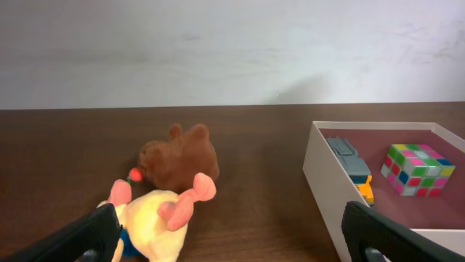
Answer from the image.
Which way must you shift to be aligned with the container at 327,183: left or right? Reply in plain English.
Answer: The answer is right.
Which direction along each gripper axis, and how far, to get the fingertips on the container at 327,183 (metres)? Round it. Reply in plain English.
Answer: In the end effector's own frame, reaching the container at 327,183 takes a move of 0.12 metres right, 0.12 metres down and 0.17 metres forward.
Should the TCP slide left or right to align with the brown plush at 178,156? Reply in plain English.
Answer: The brown plush at 178,156? left.
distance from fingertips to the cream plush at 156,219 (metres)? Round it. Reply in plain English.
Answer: Around 0.17 metres to the cream plush at 156,219.
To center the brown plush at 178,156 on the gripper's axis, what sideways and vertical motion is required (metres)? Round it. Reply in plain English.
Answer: It's 0.08 metres left and 0.10 metres down in the gripper's frame.
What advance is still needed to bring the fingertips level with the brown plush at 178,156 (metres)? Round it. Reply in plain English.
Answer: About 0.21 metres, forward only.
